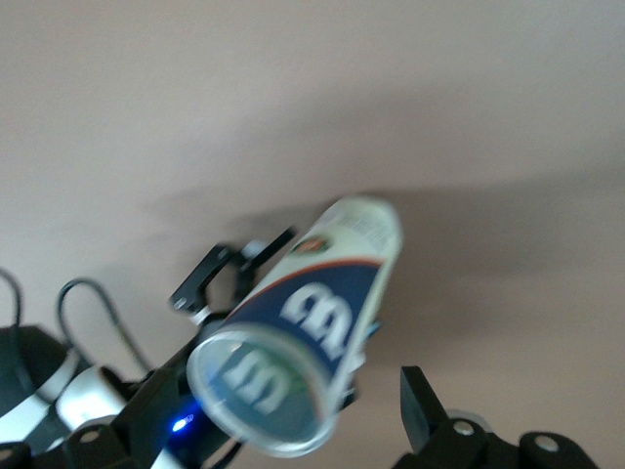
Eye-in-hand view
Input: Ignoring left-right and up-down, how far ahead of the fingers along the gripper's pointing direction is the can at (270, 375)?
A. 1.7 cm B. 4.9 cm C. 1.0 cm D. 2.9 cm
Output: D
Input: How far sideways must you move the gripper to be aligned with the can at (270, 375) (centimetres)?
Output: 1.2 cm to the left
